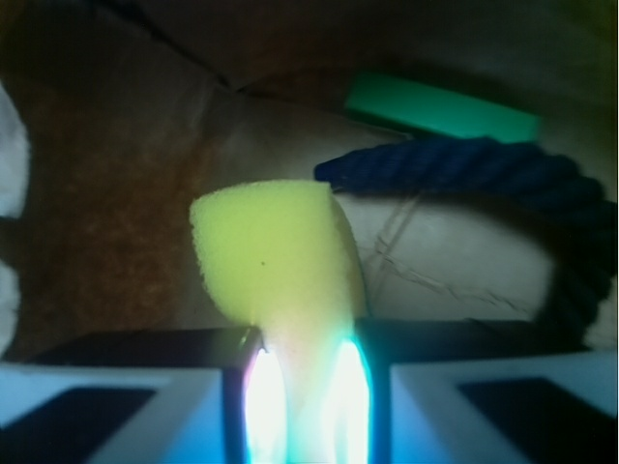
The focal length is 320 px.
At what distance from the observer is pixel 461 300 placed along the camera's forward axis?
129 mm

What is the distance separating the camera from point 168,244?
0.520 ft

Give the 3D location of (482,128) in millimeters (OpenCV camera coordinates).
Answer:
(62, -36, 102)

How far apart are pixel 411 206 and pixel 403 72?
53mm

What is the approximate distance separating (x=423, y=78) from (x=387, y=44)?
1.8 centimetres

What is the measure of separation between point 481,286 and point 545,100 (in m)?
0.074

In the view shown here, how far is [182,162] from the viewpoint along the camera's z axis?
150 mm

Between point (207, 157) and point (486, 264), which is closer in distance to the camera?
point (486, 264)

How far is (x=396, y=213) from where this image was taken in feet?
0.444

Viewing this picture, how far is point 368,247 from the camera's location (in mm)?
138

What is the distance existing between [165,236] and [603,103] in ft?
0.624

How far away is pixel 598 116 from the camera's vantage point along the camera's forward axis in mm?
104

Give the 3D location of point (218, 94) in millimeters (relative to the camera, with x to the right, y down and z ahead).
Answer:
(-36, -67, 148)

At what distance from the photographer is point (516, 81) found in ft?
0.351

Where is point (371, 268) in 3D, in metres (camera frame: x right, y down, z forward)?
(0.034, 0.014, 0.138)

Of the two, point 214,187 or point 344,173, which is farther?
point 214,187

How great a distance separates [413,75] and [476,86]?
0.91 inches

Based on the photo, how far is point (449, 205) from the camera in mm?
130

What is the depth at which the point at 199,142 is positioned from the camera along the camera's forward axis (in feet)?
0.493

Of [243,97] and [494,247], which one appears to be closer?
[494,247]

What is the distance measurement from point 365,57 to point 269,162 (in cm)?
6.1
